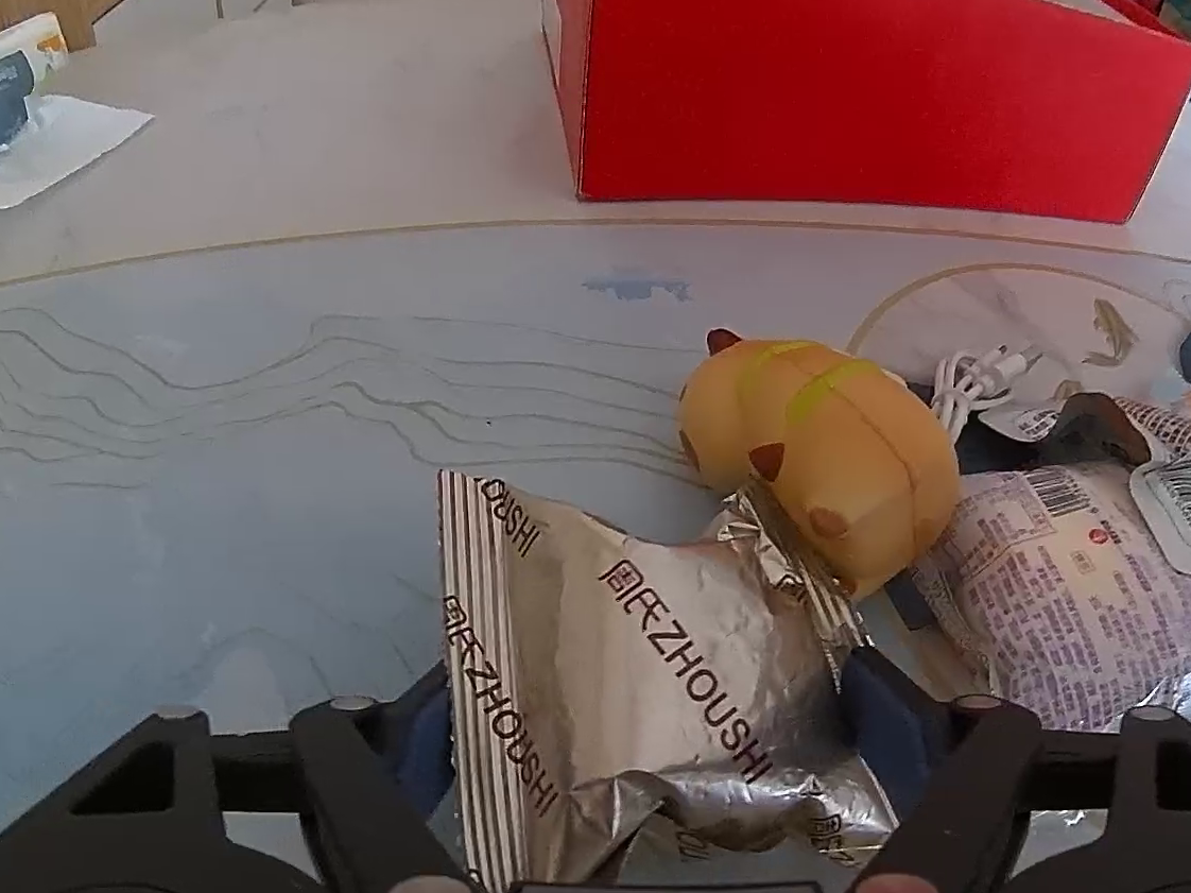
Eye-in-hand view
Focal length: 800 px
Query: What would a ruler say the yellow plush toy @ 846,447 is, lengthwise? Give it in cm. Digits only.
Result: 7.1
Query: What's the distance from my viewpoint to the crinkled silver-foil snack packet @ 622,676? Give it in cm. Digits only.
Result: 12.6
Query: Using depth, how far is the crinkled silver-foil snack packet @ 622,676 from the box @ 753,35? Give it in cm. Digits only.
Result: 22.4
Query: Checking: how far is the yellow plush toy @ 846,447 from my camera right now? Give it in cm. Digits only.
Result: 16.3
